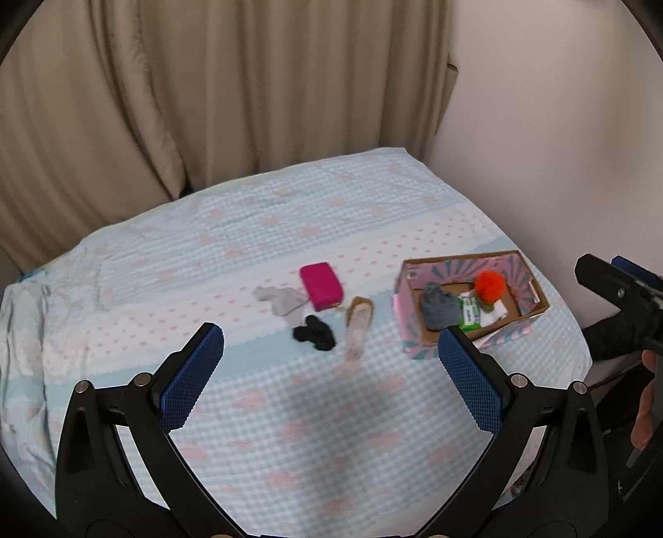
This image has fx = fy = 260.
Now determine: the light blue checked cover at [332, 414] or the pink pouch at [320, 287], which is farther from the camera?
the pink pouch

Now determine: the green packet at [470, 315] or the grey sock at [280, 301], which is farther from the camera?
the grey sock

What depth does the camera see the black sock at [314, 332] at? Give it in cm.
approximately 48.8 cm

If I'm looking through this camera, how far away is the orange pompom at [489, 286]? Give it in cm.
approximately 48.2 cm

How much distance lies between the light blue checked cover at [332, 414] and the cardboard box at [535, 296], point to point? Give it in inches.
approximately 19.6 in

